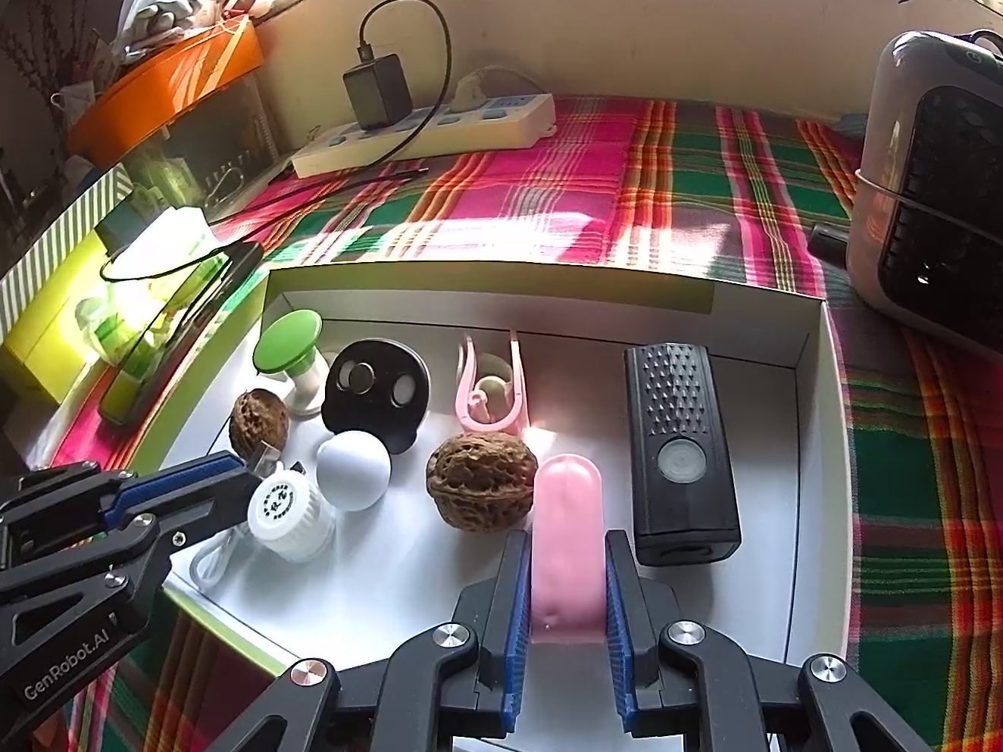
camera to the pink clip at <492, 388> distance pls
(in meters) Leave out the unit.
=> 0.15
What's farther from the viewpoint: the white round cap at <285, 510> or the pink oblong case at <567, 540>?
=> white round cap
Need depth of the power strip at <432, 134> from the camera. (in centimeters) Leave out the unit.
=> 31
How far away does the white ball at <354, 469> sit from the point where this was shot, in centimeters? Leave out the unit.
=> 13
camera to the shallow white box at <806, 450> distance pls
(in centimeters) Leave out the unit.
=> 13
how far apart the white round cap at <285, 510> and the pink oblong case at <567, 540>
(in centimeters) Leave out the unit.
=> 9
